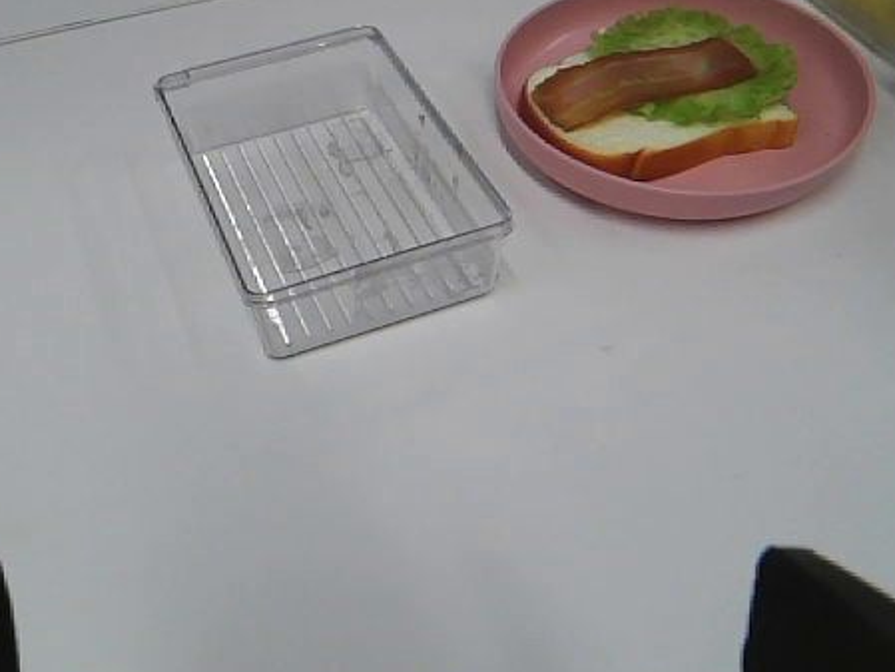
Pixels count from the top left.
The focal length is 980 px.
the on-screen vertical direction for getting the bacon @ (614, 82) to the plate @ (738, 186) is down
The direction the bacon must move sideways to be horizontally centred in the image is left.
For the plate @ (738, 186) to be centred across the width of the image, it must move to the left.
